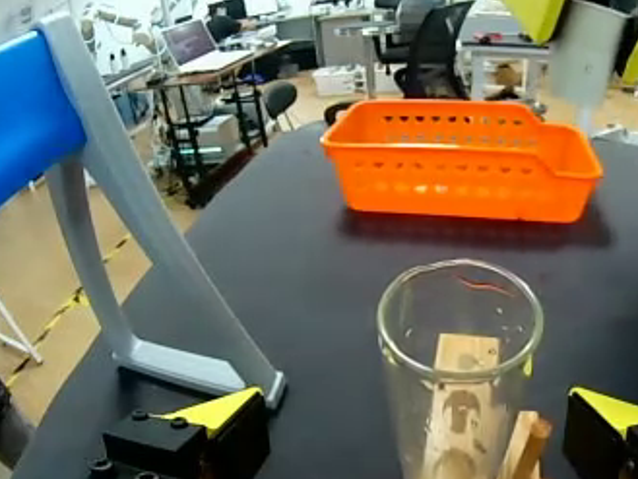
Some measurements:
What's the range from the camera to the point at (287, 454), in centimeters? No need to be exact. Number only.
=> 24
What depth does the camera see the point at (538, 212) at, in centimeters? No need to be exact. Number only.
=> 38
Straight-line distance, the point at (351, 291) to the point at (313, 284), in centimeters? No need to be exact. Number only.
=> 4
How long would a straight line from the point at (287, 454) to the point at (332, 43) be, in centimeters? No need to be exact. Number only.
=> 400
